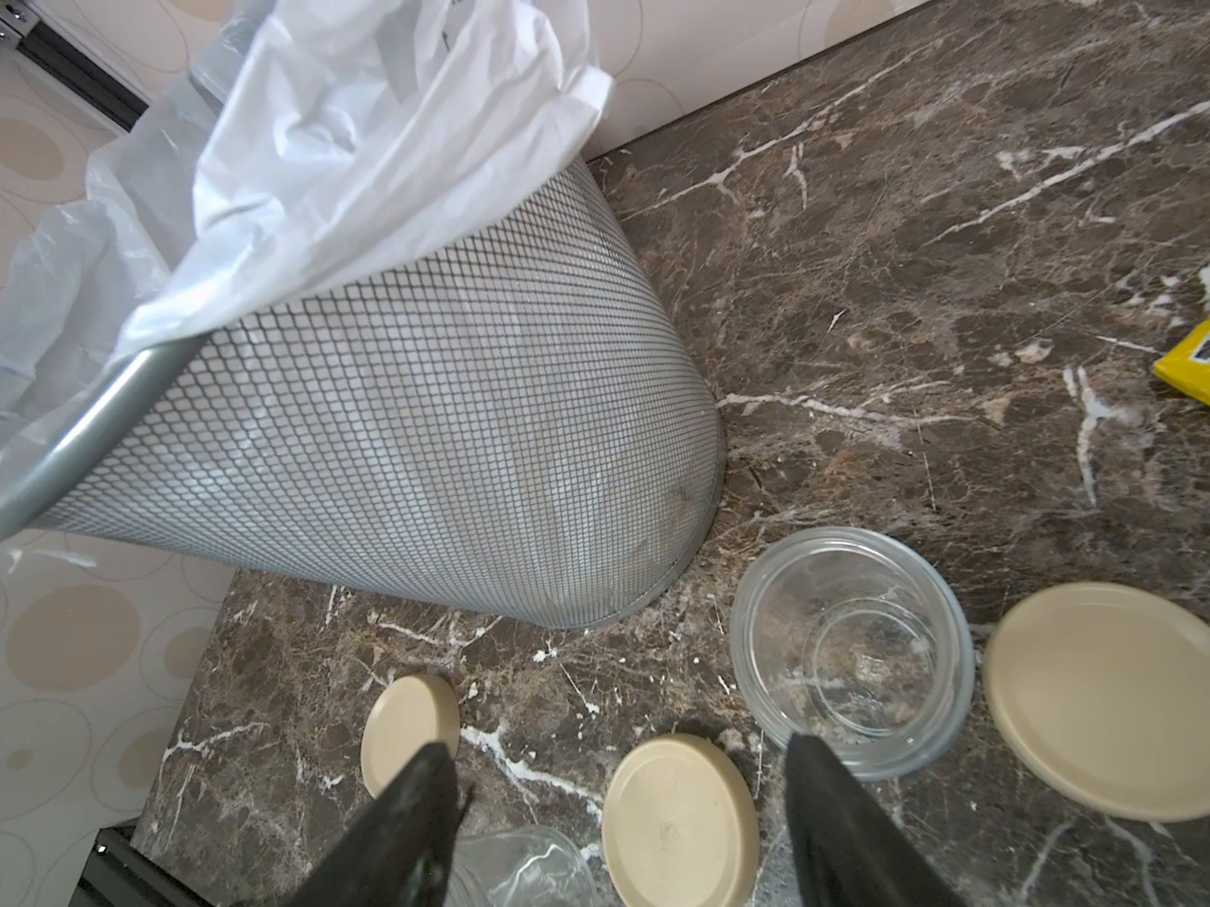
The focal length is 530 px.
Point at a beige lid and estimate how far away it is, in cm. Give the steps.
Pixel: (1127, 706)
Edge pixels: (1077, 800), (1174, 605)
Apparent span = sqrt((1174 - 1077)**2 + (800 - 605)**2) = 218 px
Physical span ~ 8.1 cm
Distance from the camera = focal length * physical span / apparent span = 530 * 8.1 / 218 = 19.7 cm
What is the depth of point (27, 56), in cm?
57.7
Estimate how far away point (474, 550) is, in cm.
22.8
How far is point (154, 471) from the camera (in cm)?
13.4
